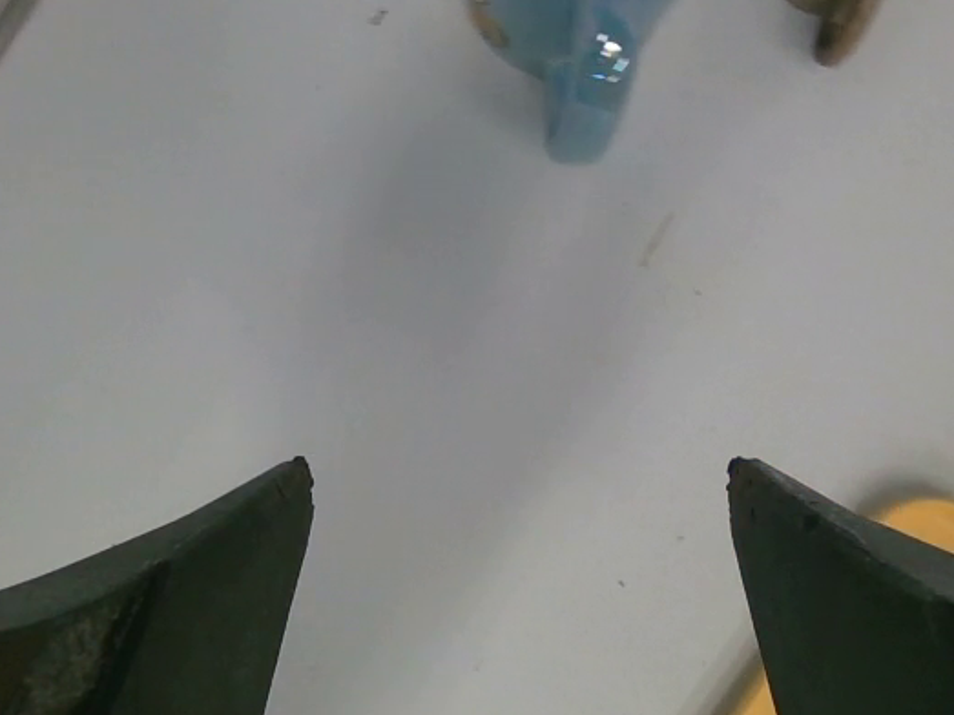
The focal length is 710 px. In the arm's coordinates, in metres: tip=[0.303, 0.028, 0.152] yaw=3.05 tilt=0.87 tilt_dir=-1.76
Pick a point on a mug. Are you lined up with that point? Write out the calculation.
Mug: pixel (566, 13)
Where the gripper would land, going straight down: (484, 427)
Error right in the picture ≈ 0.021 m
Error up in the picture ≈ 0.128 m
Picture right, in the arm's axes = (cos(yaw), sin(yaw)) = (cos(3.05), sin(3.05)) = (-0.996, 0.091)
Picture up, in the arm's axes = (-sin(yaw), cos(yaw)) = (-0.091, -0.996)
Move = error right · picture right + error up · picture up = 0.021 · (-0.996, 0.091) + 0.128 · (-0.091, -0.996) = (-0.033, -0.126) m
Target = tip + move = (0.303, 0.028) + (-0.033, -0.126) = (0.270, -0.098) m
Length of the move = √((-0.033)² + (-0.126)²) = 0.130 m
Lined up (within 0.02 m)? 0.130 ≥ 0.02, so no
